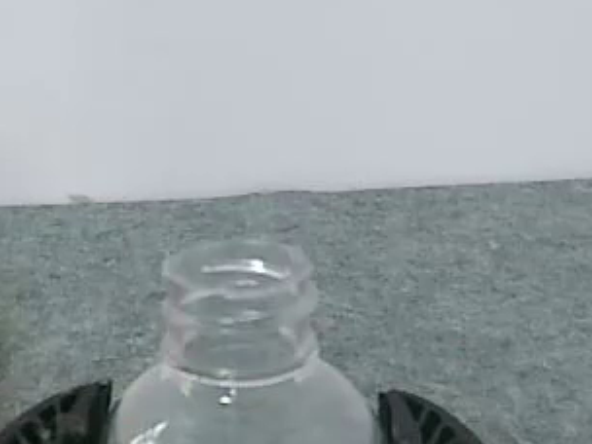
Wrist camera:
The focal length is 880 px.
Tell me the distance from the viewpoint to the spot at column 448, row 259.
~464 millimetres

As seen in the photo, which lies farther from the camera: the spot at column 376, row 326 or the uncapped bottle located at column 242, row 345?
the spot at column 376, row 326

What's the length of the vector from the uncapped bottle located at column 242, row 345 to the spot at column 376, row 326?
~305 millimetres

